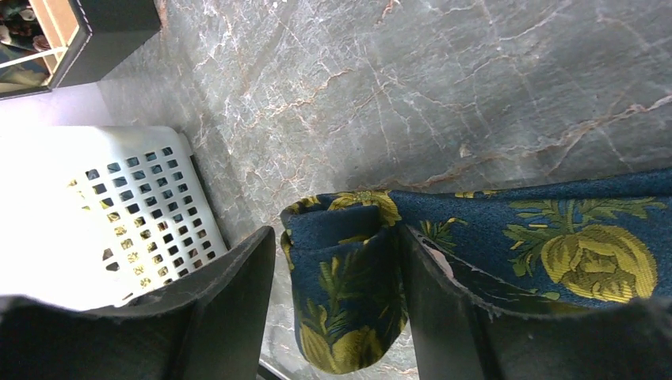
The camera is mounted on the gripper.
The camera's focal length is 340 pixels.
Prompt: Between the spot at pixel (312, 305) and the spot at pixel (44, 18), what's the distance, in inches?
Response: It comes to 13.2 inches.

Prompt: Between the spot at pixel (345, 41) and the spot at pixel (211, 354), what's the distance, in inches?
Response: It comes to 4.7 inches.

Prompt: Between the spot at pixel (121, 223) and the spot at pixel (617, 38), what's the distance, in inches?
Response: It comes to 10.8 inches.

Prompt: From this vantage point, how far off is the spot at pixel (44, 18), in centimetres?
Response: Its depth is about 27.8 centimetres.

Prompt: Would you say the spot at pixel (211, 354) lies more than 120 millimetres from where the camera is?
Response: no

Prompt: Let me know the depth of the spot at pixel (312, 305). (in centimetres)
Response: It's about 12.2 centimetres away.

